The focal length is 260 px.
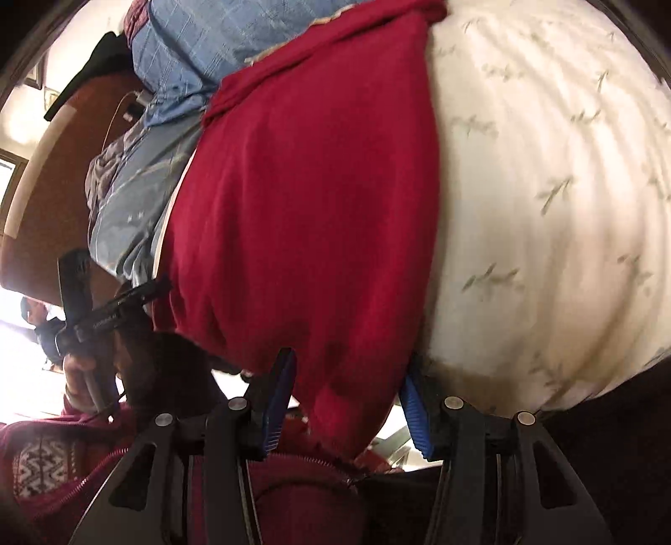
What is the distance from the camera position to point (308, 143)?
0.498 feet

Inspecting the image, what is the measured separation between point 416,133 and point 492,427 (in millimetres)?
129

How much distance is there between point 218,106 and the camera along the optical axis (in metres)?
0.292

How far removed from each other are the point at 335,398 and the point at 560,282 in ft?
0.363

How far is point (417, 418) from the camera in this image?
3.08 inches

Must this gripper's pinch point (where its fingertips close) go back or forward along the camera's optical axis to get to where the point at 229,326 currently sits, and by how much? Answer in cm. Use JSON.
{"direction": "forward", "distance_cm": 4.7}

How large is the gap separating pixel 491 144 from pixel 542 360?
0.096 metres

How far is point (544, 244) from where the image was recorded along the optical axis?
7.5cm

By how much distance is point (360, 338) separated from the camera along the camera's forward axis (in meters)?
0.112

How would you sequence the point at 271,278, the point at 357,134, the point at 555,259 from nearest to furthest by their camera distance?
the point at 555,259 < the point at 357,134 < the point at 271,278

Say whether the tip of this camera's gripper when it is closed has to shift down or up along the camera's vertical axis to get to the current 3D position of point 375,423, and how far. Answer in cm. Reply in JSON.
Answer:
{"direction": "down", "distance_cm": 2.6}

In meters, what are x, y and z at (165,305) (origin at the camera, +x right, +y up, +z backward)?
(-0.217, -0.024, -0.265)

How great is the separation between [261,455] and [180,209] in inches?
12.83

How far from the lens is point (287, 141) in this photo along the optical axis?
16.5cm

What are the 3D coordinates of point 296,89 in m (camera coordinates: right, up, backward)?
(-0.039, 0.173, -0.177)

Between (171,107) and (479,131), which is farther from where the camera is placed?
(171,107)

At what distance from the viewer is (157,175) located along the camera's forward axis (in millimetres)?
414

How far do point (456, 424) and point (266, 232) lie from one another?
15.2 centimetres

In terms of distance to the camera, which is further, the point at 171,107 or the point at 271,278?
the point at 171,107

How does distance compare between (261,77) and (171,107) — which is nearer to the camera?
(261,77)

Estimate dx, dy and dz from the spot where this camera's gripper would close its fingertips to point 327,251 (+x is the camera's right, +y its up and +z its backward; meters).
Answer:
(-0.008, 0.054, -0.003)

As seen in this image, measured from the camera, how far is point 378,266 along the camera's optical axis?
114mm

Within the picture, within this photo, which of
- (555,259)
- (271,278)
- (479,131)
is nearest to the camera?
(555,259)

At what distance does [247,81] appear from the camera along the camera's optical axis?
9.84 inches

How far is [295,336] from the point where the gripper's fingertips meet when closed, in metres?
0.030

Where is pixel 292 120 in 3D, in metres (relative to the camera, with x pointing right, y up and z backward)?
(-0.037, 0.127, -0.166)
